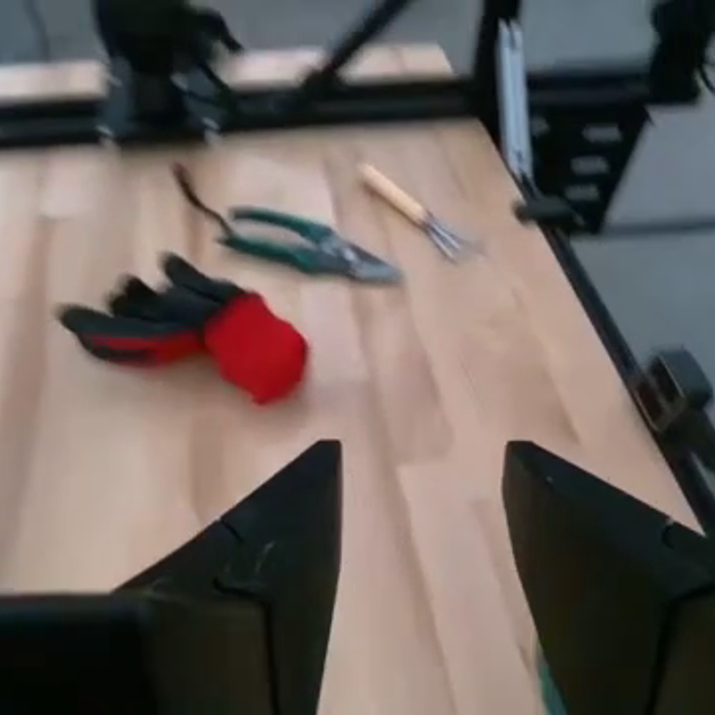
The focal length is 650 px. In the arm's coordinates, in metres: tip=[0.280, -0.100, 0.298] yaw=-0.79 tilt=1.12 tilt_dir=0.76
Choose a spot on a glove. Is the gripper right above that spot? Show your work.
Glove: at (195, 336)
Spot straight below the gripper: below the image
Offset right in the image ≈ -0.126 m
Offset up in the image ≈ 0.280 m
Image right, in the arm's axes = (cos(yaw), sin(yaw)) = (cos(-0.79), sin(-0.79)) = (0.704, -0.710)
Image up, in the arm's axes = (-sin(yaw), cos(yaw)) = (0.710, 0.704)
Move = offset right × image right + offset up × image up = -0.126 × (0.704, -0.710) + 0.280 × (0.710, 0.704) = (0.110, 0.287) m
New position = tip + move = (0.280, -0.100) + (0.110, 0.287) = (0.390, 0.187) m
Distance to move = √(0.110² + 0.287²) = 0.307 m
Lined up (within 0.02 m)? 0.307 ≥ 0.02, so no
